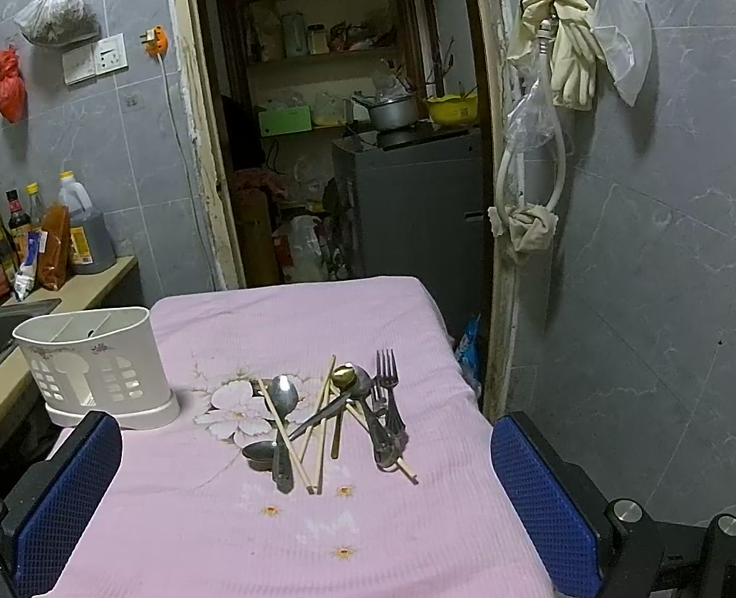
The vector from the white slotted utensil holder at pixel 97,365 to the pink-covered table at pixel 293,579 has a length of 29.8 centimeters.
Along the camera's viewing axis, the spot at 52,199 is 88.4 centimeters out.
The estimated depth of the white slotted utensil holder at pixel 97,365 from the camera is 39.8 centimeters.
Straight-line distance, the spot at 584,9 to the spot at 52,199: 127.1 centimeters.
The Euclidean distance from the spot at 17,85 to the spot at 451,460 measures 115.5 centimeters.
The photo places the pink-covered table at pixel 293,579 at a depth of 27.7 centimeters.
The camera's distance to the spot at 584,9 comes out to 59.7 centimeters.
